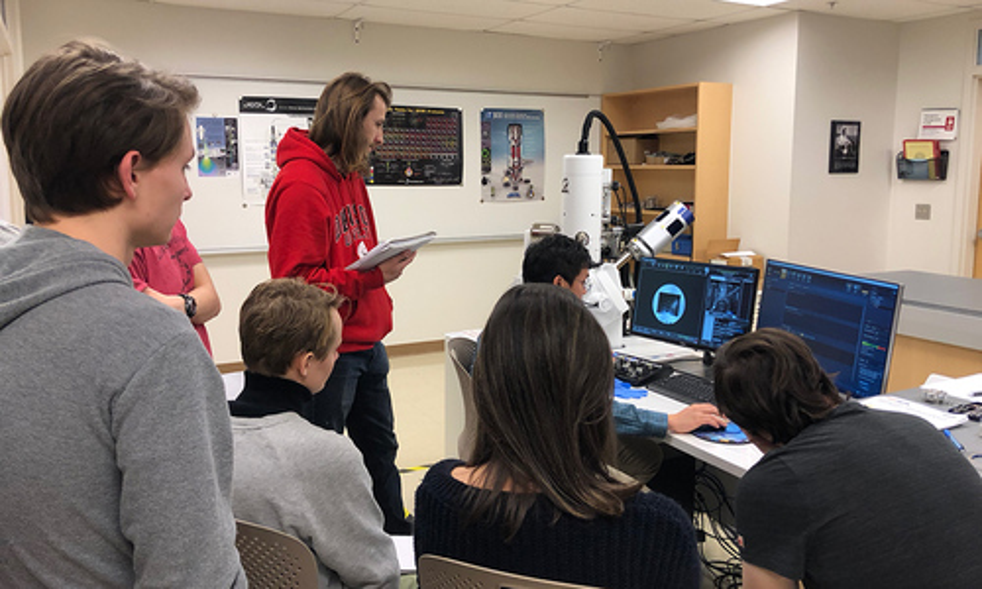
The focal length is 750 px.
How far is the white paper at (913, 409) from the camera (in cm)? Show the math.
Opposite edges: (864, 398), (960, 425)
Real size: about 26.5 cm
Size in the image = sqrt((960 - 864)^2 + (425 - 398)^2) = 100 px
Distance from the camera = focal length * real size / size in the image = 750 * 26.5 / 100 = 198.8 cm
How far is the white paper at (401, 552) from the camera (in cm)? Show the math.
Opposite edges: (401, 535), (405, 574)
Real size: about 8.5 cm
Size in the image = sqrt((405 - 401)^2 + (574 - 535)^2) = 39 px
Distance from the camera = focal length * real size / size in the image = 750 * 8.5 / 39 = 163.5 cm
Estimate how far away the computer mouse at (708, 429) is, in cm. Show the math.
Opposite edges: (691, 430), (725, 429)
Real size: about 8.8 cm
Size in the image = sqrt((725 - 691)^2 + (430 - 429)^2) = 34 px
Distance from the camera = focal length * real size / size in the image = 750 * 8.8 / 34 = 194.1 cm
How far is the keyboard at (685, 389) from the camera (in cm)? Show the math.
Opposite edges: (648, 384), (715, 403)
Real size: about 21.0 cm
Size in the image = sqrt((715 - 648)^2 + (403 - 384)^2) = 70 px
Distance from the camera = focal length * real size / size in the image = 750 * 21.0 / 70 = 225.0 cm
